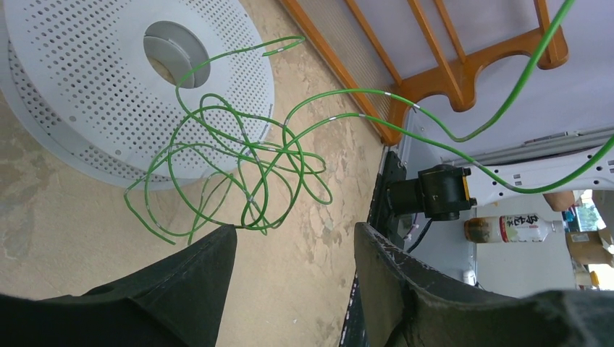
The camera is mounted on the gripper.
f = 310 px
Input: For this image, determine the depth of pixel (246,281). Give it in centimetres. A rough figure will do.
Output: 33cm
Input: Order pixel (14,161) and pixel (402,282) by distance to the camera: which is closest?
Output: pixel (402,282)
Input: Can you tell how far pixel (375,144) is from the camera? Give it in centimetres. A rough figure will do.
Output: 61cm
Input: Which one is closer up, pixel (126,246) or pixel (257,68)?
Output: pixel (126,246)
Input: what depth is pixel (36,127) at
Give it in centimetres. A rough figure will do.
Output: 22cm
